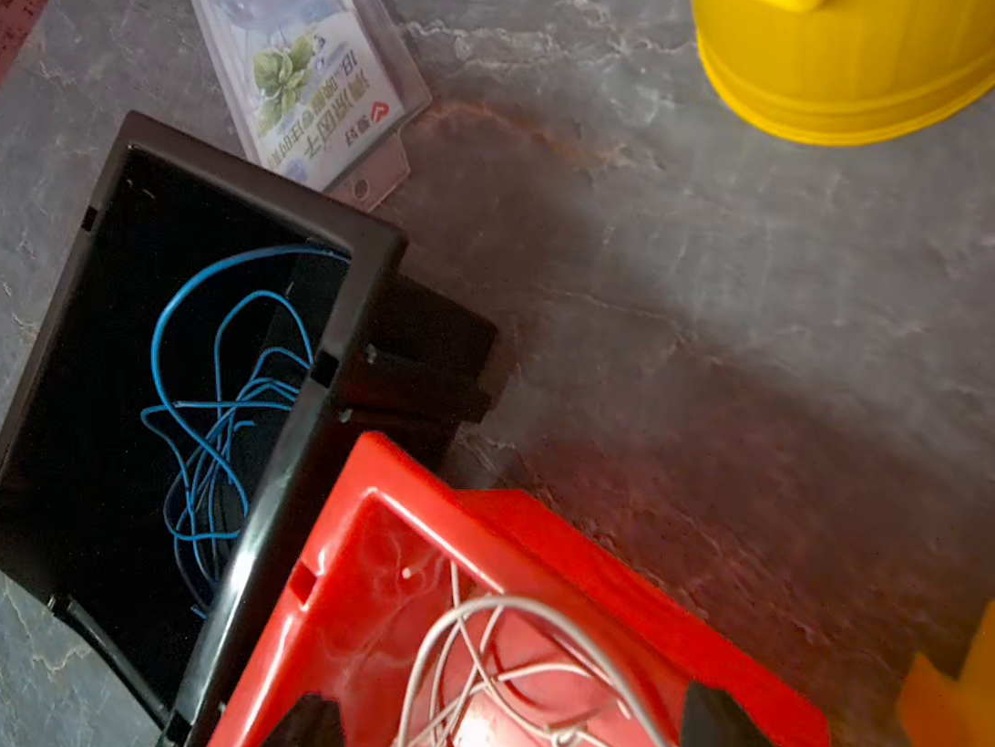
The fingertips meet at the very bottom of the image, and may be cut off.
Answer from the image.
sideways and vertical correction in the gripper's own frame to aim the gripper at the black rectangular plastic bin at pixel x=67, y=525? Move 15.8 centimeters to the left and 5.5 centimeters down.
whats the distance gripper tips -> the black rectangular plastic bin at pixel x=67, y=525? Looks like 20.2 centimeters.
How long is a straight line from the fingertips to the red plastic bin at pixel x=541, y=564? Distance is 2.9 centimeters.
